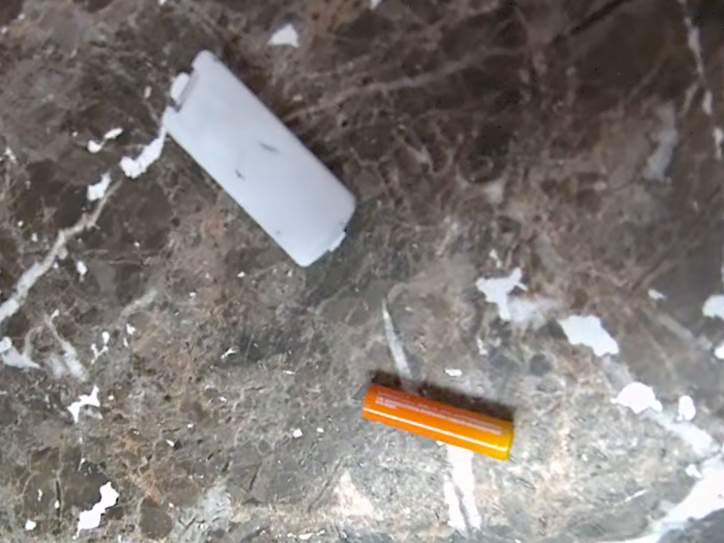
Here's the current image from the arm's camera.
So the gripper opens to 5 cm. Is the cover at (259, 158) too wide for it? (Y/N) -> N
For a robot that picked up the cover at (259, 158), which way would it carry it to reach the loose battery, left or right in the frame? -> right
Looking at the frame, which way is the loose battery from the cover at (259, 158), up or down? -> down
